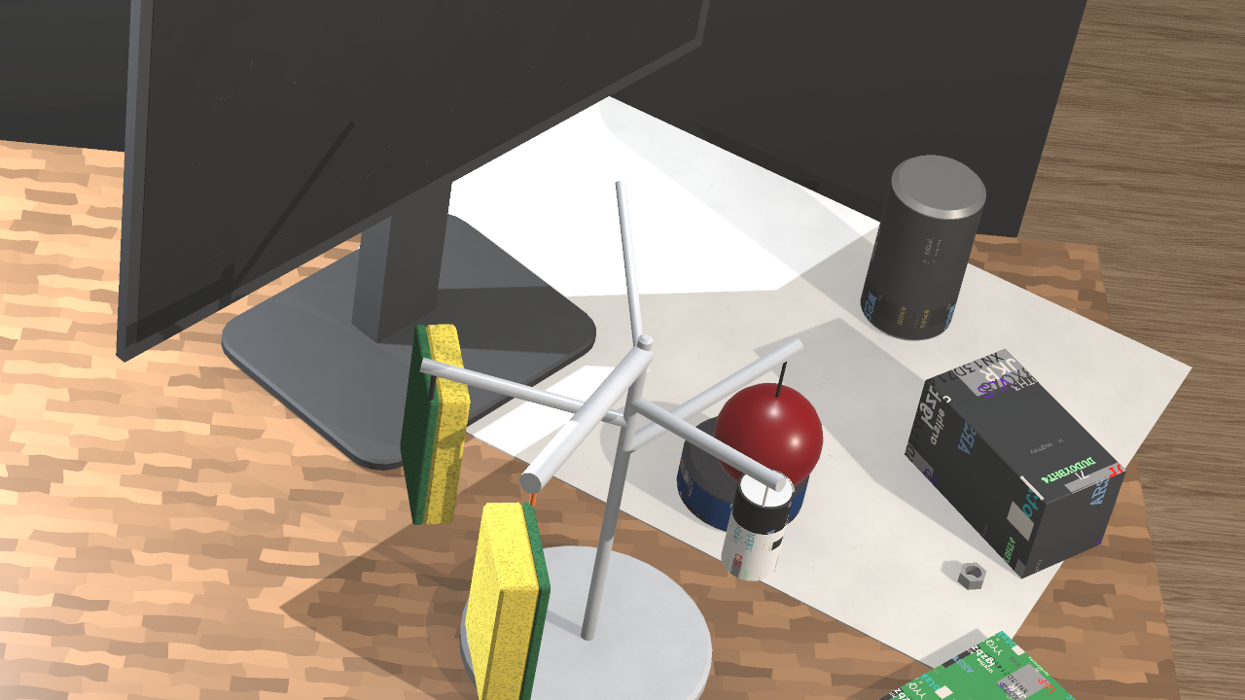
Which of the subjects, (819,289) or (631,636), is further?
(819,289)

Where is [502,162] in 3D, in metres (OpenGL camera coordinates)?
(-0.087, 0.136, -2.340)

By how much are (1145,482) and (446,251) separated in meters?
1.166

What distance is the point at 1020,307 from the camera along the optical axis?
230.3cm

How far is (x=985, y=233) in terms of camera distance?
2.675 metres

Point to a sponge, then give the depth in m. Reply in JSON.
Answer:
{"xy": [434, 428], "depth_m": 1.893}

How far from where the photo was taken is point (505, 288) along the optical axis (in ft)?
7.305

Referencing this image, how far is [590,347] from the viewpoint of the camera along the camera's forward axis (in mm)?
2203

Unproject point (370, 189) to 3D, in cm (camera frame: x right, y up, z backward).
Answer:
(-16.0, 10.2, -203.4)

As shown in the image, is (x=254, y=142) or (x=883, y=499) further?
(x=883, y=499)

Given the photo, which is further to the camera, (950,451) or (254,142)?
(950,451)

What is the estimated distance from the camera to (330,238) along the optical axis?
2.033 meters

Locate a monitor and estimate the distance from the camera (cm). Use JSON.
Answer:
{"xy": [347, 155], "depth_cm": 199.2}

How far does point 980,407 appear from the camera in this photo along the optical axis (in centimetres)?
211.3

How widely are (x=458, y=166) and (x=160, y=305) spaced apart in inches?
10.02

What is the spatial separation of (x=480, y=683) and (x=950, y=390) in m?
0.495

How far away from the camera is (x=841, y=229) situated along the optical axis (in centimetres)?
233.8

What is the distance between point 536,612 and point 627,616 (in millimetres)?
313

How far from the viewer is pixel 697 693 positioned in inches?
77.96
